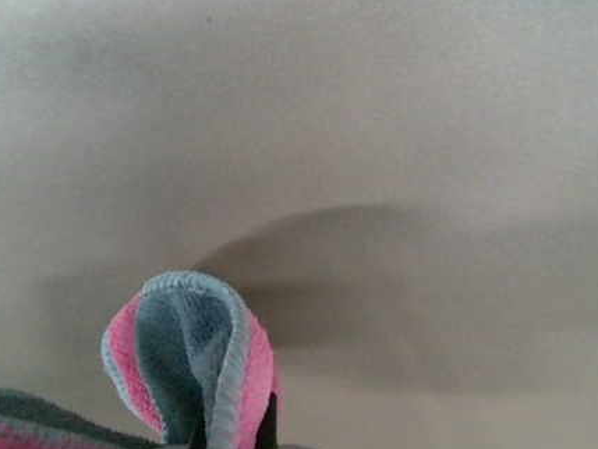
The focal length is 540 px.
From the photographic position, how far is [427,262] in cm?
18.8

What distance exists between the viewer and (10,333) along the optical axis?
22.4cm

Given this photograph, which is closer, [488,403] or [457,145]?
[457,145]

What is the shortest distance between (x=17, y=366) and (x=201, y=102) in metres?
0.149

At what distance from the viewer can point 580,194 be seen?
0.172 m

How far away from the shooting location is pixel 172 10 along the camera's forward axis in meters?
0.162

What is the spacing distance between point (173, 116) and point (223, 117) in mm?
17

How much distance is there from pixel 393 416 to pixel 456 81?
133mm

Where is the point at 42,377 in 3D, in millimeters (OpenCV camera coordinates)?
(-113, 67, 232)

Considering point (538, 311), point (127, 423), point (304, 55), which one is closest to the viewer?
point (304, 55)

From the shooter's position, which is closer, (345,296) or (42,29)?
(42,29)

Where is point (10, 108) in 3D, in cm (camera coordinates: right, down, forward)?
(-9.9, -4.0, 18.0)

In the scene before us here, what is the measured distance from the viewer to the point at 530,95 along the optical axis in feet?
0.530

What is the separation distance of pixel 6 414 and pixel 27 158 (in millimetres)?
91

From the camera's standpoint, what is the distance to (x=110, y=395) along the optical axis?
0.229 meters

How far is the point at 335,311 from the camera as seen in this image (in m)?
0.200

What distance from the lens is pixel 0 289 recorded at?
0.214m

